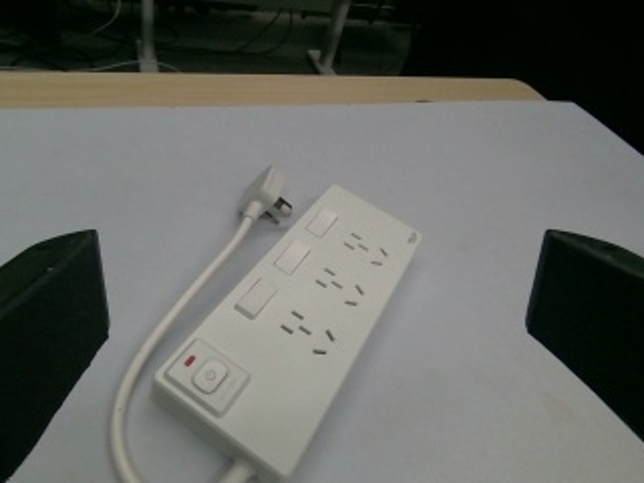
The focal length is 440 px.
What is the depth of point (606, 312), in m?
0.077
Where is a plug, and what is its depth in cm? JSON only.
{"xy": [262, 202], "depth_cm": 32.9}
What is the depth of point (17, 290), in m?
0.066
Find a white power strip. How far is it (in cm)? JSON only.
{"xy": [248, 381], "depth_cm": 23.6}
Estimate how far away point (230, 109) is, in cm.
44.0
